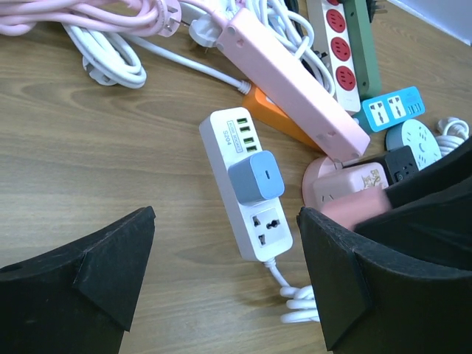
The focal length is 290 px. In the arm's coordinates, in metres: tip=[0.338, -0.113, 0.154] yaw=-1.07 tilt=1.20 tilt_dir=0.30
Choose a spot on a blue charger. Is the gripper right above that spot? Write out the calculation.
Blue charger: pixel (257, 177)
Going straight down, the gripper lands at: (162, 233)
Error right in the image ≈ 0.060 m
Error up in the image ≈ 0.045 m
Image right, in the arm's axes = (cos(yaw), sin(yaw)) = (cos(-1.07), sin(-1.07)) = (0.480, -0.877)
Image up, in the arm's axes = (-sin(yaw), cos(yaw)) = (0.877, 0.480)
Move = error right × image right + error up × image up = 0.060 × (0.480, -0.877) + 0.045 × (0.877, 0.480) = (0.068, -0.031) m
Target = tip + move = (0.338, -0.113) + (0.068, -0.031) = (0.406, -0.144) m
Length of the move = √(0.068² + (-0.031)²) = 0.075 m
Lined up (within 0.02 m)? 0.075 ≥ 0.02, so no
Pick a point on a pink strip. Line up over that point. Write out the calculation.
Pink strip: pixel (295, 81)
Going straight down, the gripper lands at: (162, 233)
Error right in the image ≈ 0.104 m
Error up in the image ≈ 0.148 m
Image right, in the arm's axes = (cos(yaw), sin(yaw)) = (cos(-1.07), sin(-1.07)) = (0.480, -0.877)
Image up, in the arm's axes = (-sin(yaw), cos(yaw)) = (0.877, 0.480)
Move = error right × image right + error up × image up = 0.104 × (0.480, -0.877) + 0.148 × (0.877, 0.480) = (0.180, -0.020) m
Target = tip + move = (0.338, -0.113) + (0.180, -0.020) = (0.518, -0.133) m
Length of the move = √(0.180² + (-0.020)²) = 0.181 m
Lined up already (within 0.02 m)? 0.181 ≥ 0.02, so no
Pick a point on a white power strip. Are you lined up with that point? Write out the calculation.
White power strip: pixel (234, 213)
Going straight down, the gripper lands at: (162, 233)
Error right in the image ≈ 0.067 m
Error up in the image ≈ 0.022 m
Image right, in the arm's axes = (cos(yaw), sin(yaw)) = (cos(-1.07), sin(-1.07)) = (0.480, -0.877)
Image up, in the arm's axes = (-sin(yaw), cos(yaw)) = (0.877, 0.480)
Move = error right × image right + error up × image up = 0.067 × (0.480, -0.877) + 0.022 × (0.877, 0.480) = (0.051, -0.048) m
Target = tip + move = (0.338, -0.113) + (0.051, -0.048) = (0.389, -0.161) m
Length of the move = √(0.051² + (-0.048)²) = 0.070 m
Lined up (within 0.02 m)? 0.070 ≥ 0.02, so no
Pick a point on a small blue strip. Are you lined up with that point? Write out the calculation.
Small blue strip: pixel (393, 109)
Going straight down, the gripper lands at: (162, 233)
Error right in the image ≈ 0.327 m
Error up in the image ≈ 0.195 m
Image right, in the arm's axes = (cos(yaw), sin(yaw)) = (cos(-1.07), sin(-1.07)) = (0.480, -0.877)
Image up, in the arm's axes = (-sin(yaw), cos(yaw)) = (0.877, 0.480)
Move = error right × image right + error up × image up = 0.327 × (0.480, -0.877) + 0.195 × (0.877, 0.480) = (0.328, -0.193) m
Target = tip + move = (0.338, -0.113) + (0.328, -0.193) = (0.666, -0.306) m
Length of the move = √(0.328² + (-0.193)²) = 0.381 m
Lined up (within 0.02 m)? 0.381 ≥ 0.02, so no
